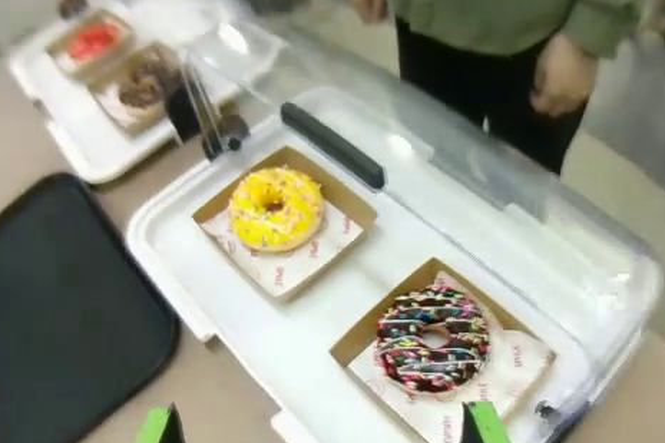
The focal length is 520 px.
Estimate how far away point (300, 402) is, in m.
0.427
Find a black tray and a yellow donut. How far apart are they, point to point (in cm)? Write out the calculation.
Black tray: pixel (56, 327), depth: about 48.8 cm
Yellow donut: pixel (275, 204), depth: about 51.9 cm
Offset in the image plane: about 27.1 cm
Depth offset = 51.9 - 48.8 = 3.1 cm
Total distance = sqrt(offset in the image plane^2 + depth offset^2) = sqrt(27.1^2 + 3.1^2) = 27.3 cm
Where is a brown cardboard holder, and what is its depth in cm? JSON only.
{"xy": [336, 194], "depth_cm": 51.8}
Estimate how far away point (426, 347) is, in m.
0.405
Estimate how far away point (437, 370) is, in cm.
39.6
